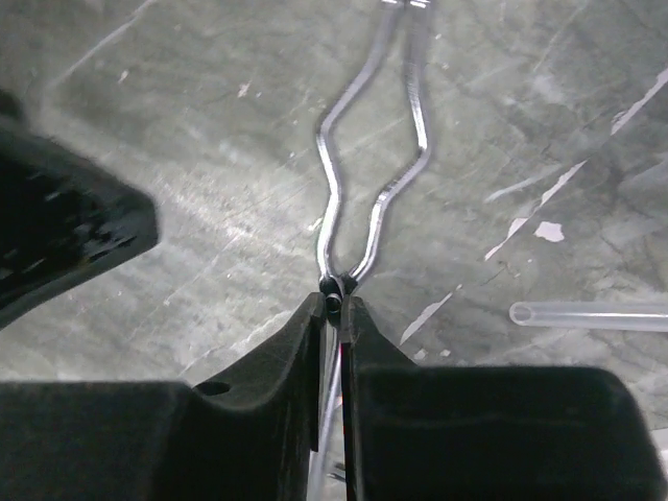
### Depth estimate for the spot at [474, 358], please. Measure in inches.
Approx. 6 in

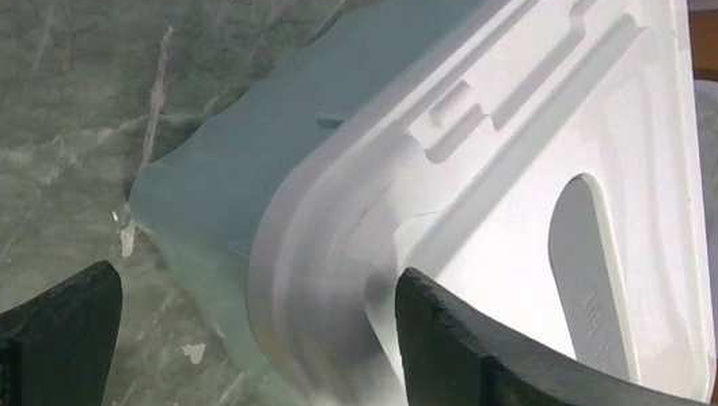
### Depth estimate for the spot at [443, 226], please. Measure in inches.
Approx. 6 in

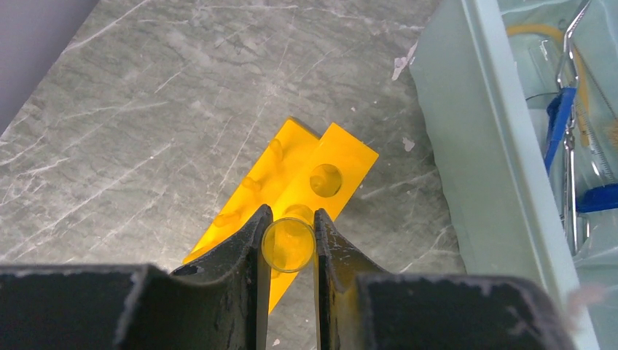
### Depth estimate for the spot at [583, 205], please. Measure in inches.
Approx. 11 in

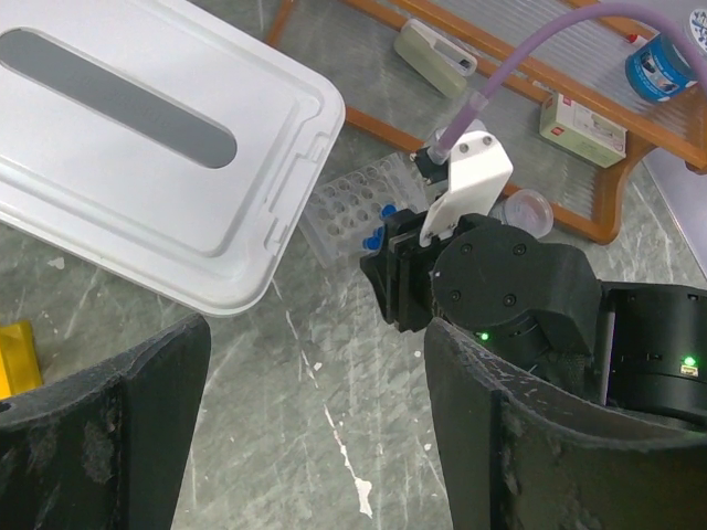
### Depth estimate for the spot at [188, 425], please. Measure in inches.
Approx. 5 in

